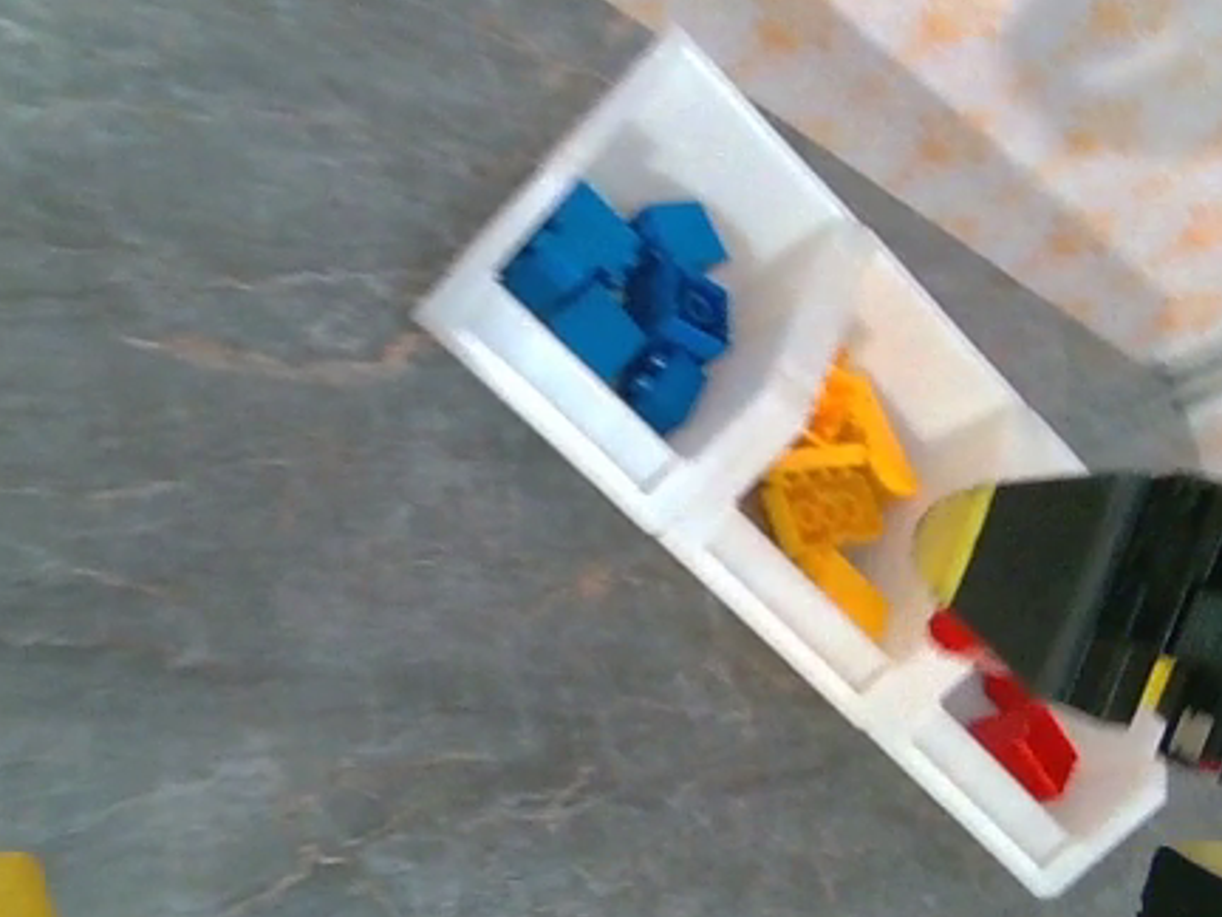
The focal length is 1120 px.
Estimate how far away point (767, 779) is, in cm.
44.0
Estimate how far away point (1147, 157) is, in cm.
72.3
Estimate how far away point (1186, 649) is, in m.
0.251
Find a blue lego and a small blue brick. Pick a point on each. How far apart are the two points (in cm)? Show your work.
Blue lego: at (680, 307), depth ≈ 45.6 cm
Small blue brick: at (680, 233), depth ≈ 48.7 cm
Gap across the image ≈ 3.8 cm
Depth gap = 48.7 - 45.6 = 3.1 cm
Distance = √(gap across the image² + depth gap²) = √(3.8² + 3.1²) = 4.9 cm
